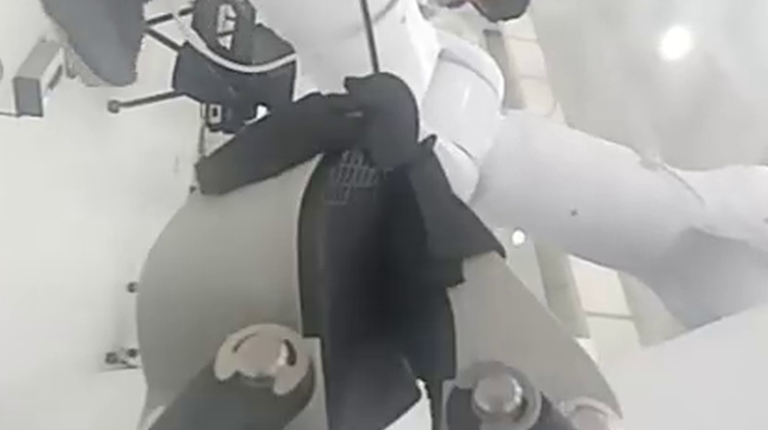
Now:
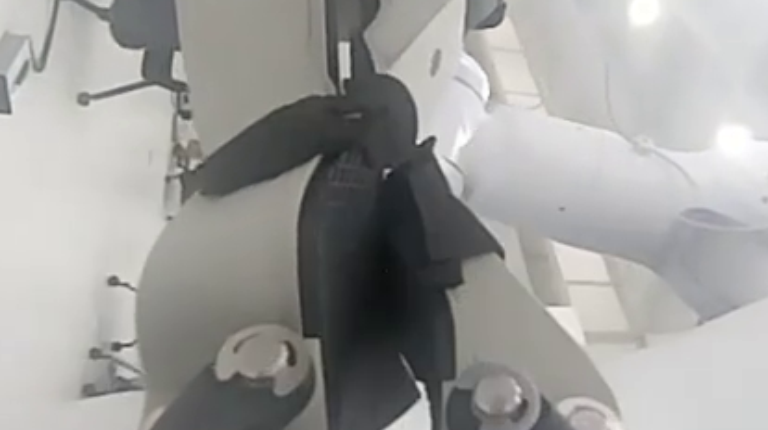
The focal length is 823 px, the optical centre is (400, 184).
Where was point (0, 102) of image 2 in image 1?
[33, 105]
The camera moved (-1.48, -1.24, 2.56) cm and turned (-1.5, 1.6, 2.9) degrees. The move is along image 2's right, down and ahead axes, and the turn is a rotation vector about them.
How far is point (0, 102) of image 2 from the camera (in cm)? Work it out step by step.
In image 1: (33, 105)
Lens distortion: small
Without the rotation = (33, 105) rotated by (1.5, -1.6, -2.9) degrees = (0, 102)
Disparity in x = 0 - 0 = 0 px, too small to triangulate
Depth by eye ~ 256.4 cm
